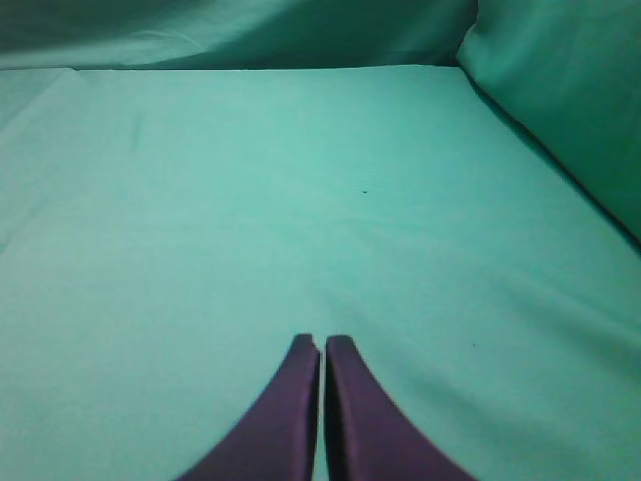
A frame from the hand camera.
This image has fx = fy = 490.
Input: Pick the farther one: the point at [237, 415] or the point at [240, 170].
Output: It's the point at [240, 170].
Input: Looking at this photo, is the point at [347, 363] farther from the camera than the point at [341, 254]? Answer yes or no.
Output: no
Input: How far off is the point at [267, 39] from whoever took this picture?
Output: I'd say 25.7 inches.
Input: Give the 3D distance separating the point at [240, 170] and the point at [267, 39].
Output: That's roughly 11.4 inches.
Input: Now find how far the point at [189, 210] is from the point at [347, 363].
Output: About 12.3 inches apart.
